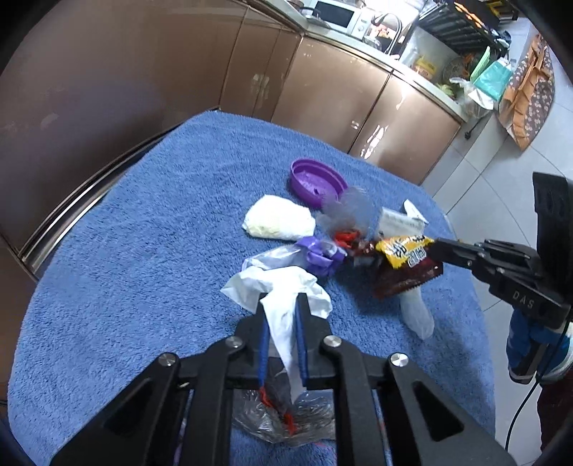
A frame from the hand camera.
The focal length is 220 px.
**Figure out whether the spot at x=402, y=110 or the spot at x=247, y=92 is nearer the camera.**
The spot at x=247, y=92.

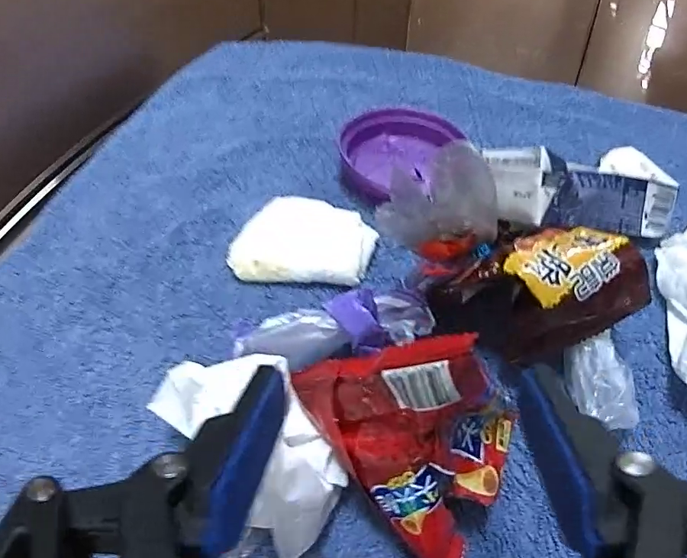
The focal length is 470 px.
**Figure out whether the spot at x=653, y=343 or the spot at x=225, y=102 is nearer the camera.**
The spot at x=653, y=343.

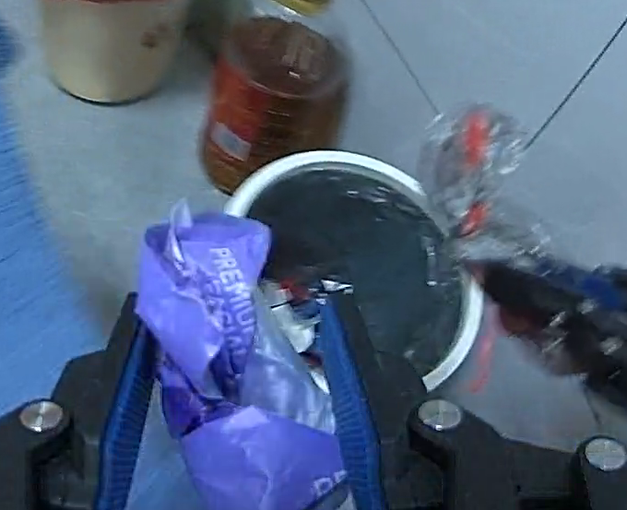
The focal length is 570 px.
**Figure out whether the spot at x=372, y=413 or the spot at x=537, y=264 is nearer the camera.**
The spot at x=372, y=413.

